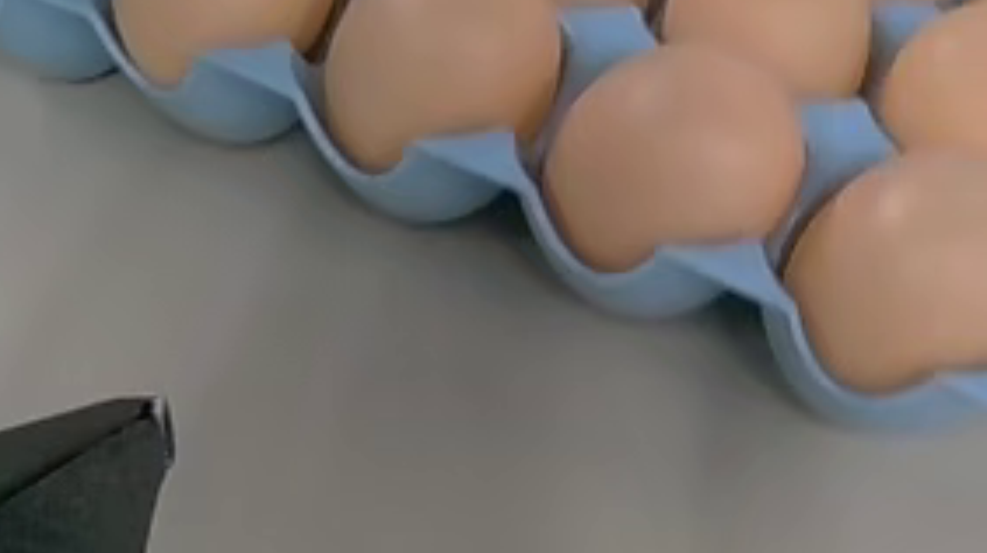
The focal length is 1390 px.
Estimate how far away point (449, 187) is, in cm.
25.0
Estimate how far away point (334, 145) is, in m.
0.257
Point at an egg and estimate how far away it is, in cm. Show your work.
Pixel: (929, 267)
Edges: (903, 156), (951, 368)
Size in pixels = sqrt((951 - 903)^2 + (368 - 156)^2) = 217 px
Actual size ≈ 3.7 cm
Depth = focal length * actual size / size in pixels = 1390 * 3.7 / 217 = 23.7 cm
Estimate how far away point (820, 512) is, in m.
0.230
